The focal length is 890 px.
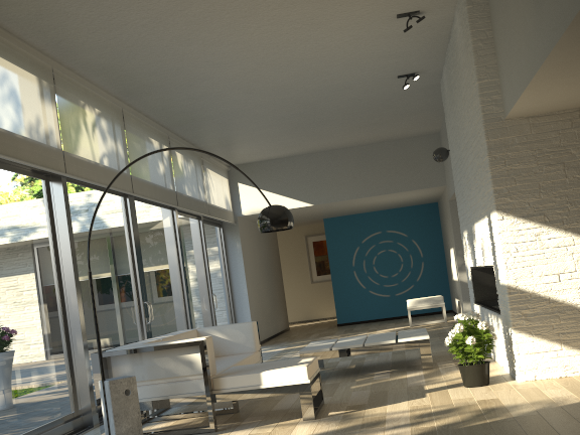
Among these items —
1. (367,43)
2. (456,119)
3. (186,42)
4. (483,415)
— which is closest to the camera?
(483,415)

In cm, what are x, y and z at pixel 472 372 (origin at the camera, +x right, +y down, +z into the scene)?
(136, 115, 668)

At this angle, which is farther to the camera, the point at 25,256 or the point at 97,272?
the point at 97,272

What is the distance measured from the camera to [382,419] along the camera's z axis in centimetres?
575

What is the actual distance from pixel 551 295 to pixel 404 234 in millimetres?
11240

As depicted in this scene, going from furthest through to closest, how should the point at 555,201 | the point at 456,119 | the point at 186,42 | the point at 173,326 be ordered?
the point at 173,326
the point at 456,119
the point at 186,42
the point at 555,201

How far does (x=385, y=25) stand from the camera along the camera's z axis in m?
7.87

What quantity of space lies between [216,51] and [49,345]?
2943 millimetres

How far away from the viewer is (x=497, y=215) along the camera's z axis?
6767 millimetres

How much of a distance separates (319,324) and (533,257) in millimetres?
13388

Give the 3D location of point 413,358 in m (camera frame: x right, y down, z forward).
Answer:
(1.30, 1.50, 9.45)

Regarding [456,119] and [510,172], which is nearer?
[510,172]

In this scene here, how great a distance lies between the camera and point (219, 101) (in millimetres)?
9872

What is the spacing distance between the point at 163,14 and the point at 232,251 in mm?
8406

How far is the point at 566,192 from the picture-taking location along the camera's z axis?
6.72 meters

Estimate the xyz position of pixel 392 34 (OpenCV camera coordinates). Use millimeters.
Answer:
(911, -1634, 8195)

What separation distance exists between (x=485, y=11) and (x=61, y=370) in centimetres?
427

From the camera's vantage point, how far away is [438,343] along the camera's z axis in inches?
430

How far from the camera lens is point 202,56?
799 centimetres

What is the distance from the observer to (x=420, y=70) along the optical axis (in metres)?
9.85

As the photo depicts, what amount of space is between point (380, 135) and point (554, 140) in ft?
23.7

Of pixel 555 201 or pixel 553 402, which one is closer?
pixel 553 402

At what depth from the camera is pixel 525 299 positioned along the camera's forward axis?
264 inches
